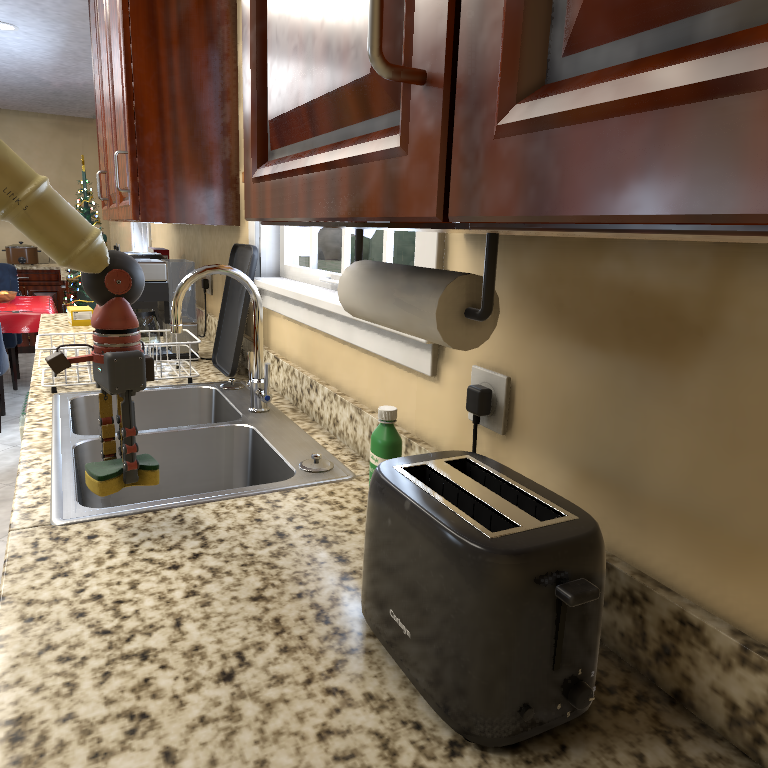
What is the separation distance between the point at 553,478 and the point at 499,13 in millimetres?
586

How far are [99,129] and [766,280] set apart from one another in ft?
9.766

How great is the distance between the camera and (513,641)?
52.7 centimetres

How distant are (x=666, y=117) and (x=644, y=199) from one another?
30 millimetres

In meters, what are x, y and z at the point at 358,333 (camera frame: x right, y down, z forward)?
(-0.051, -0.102, 1.244)

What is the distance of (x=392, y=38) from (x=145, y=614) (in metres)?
0.657

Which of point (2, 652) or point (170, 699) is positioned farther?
point (2, 652)

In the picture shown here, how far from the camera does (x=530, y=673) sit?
541 mm

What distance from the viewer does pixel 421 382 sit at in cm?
106.4

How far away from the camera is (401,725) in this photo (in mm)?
578

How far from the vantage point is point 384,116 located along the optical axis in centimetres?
45.3

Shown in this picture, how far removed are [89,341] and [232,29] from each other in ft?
4.039

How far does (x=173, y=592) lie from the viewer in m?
0.773

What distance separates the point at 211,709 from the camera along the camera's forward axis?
0.588 meters

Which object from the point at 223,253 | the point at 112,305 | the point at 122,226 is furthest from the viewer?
the point at 122,226

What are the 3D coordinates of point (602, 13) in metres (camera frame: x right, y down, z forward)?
(0.094, -0.159, 0.266)

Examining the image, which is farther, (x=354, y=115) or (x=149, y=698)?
(x=149, y=698)

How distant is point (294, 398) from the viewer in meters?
1.610

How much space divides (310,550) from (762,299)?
639 mm

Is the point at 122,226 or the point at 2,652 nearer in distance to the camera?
the point at 2,652

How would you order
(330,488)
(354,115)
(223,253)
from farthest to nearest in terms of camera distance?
(223,253)
(330,488)
(354,115)

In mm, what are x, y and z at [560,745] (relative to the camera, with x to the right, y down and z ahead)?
(160, 329, 562)

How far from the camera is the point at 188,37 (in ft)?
6.003
